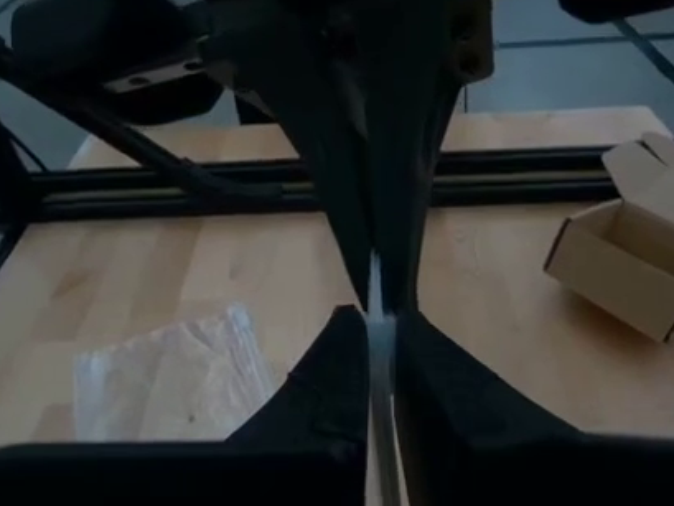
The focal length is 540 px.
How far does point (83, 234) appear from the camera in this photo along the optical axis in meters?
0.568

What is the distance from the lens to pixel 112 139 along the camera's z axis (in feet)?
1.699

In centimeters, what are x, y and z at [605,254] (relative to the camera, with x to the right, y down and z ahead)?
(20.1, 0.1, 40.8)

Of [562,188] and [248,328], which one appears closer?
[248,328]

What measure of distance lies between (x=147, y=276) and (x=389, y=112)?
44.4 cm

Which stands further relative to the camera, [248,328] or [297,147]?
[248,328]

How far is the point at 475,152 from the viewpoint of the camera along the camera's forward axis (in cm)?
60.5

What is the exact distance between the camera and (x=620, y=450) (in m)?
0.037

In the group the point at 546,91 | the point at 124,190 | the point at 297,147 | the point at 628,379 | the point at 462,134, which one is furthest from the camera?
the point at 546,91

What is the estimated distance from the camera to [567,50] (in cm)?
242.1

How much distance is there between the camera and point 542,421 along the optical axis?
63 mm

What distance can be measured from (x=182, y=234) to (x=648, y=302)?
1.396 feet

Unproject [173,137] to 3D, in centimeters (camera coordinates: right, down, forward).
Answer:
(-21.4, -15.1, 69.0)

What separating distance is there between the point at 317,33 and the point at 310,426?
0.336 ft

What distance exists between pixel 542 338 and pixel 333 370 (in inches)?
16.10

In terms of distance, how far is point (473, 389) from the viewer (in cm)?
7.0

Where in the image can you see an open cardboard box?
(659, 256)

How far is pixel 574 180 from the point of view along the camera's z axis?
0.569 meters
